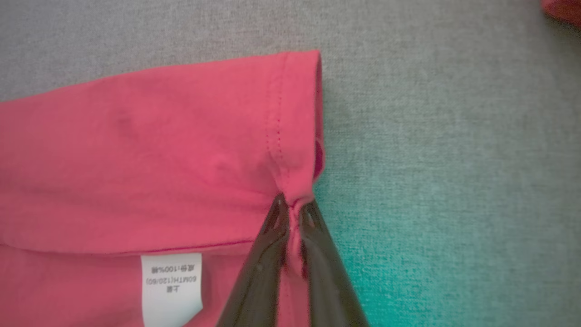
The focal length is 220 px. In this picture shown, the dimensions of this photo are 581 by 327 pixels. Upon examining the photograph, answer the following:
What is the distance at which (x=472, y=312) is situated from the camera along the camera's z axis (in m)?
0.09

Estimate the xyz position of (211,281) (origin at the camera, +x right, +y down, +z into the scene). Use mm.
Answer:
(-34, 44, 97)

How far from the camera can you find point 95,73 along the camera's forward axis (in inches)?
4.84

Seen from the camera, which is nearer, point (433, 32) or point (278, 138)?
point (278, 138)

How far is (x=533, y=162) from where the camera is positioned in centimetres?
9.3

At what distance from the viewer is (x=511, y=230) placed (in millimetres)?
92

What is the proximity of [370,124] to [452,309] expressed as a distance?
0.09 metres

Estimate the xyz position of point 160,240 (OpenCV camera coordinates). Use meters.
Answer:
(-0.058, 0.026, 0.097)

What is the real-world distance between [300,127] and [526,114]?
103 mm

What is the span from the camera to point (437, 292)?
0.09 meters

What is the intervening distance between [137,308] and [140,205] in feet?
0.15

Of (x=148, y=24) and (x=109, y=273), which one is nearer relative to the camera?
(x=109, y=273)

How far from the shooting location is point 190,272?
9.5cm

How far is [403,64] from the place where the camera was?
104 millimetres

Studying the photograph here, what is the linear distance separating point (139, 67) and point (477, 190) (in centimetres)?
17.8

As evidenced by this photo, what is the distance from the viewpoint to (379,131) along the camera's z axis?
10.1 cm
